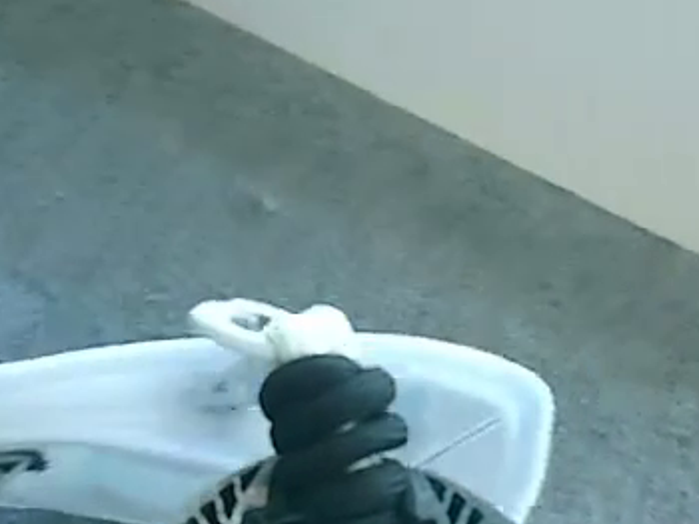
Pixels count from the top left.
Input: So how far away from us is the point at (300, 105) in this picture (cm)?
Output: ~51.4 cm.
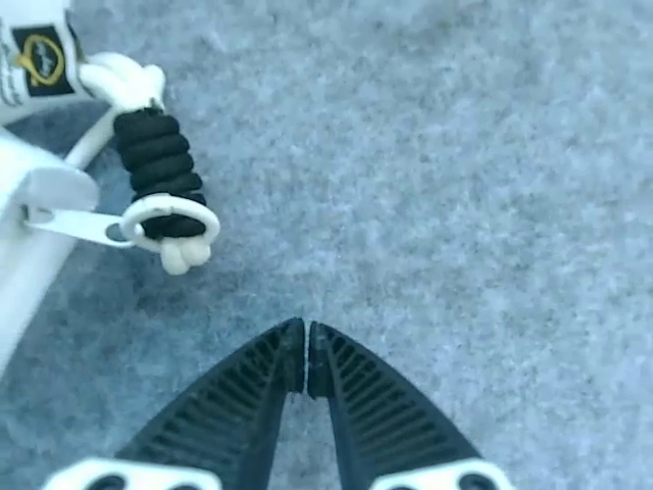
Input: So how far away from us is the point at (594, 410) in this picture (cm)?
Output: ~12.2 cm.
